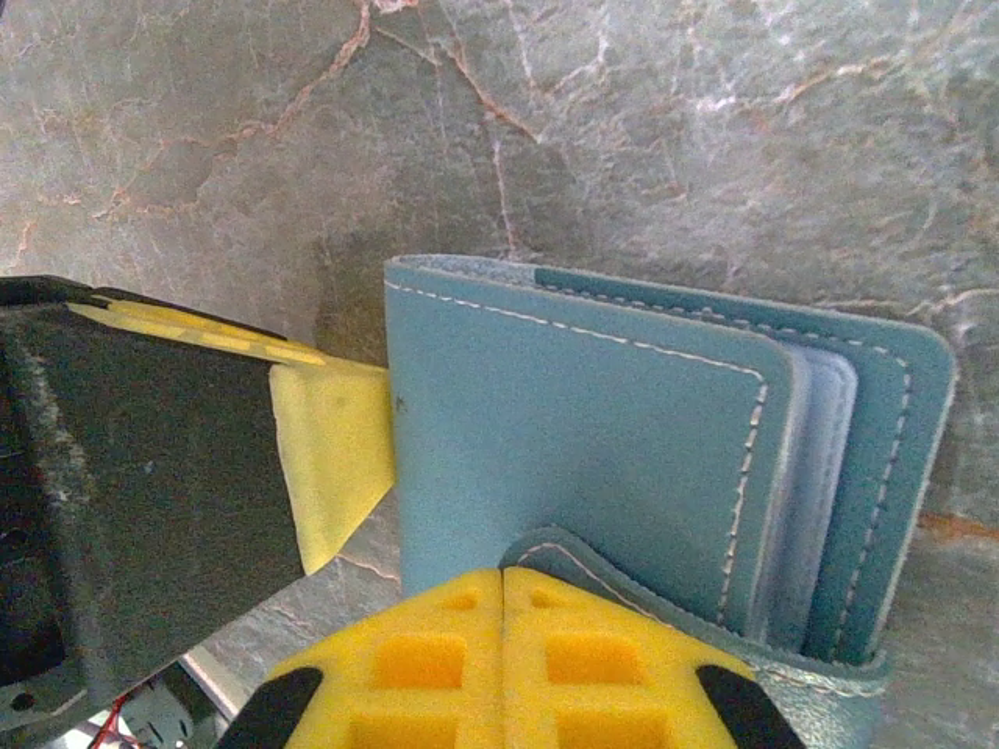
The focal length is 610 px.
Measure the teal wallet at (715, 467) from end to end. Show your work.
Real span ≈ 7.8 cm
Edges: (395, 417), (918, 500)
Apparent span = sqrt((918 - 395)^2 + (500 - 417)^2) = 530 px
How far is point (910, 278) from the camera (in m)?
0.071
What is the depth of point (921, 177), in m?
0.068
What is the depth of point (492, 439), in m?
0.094
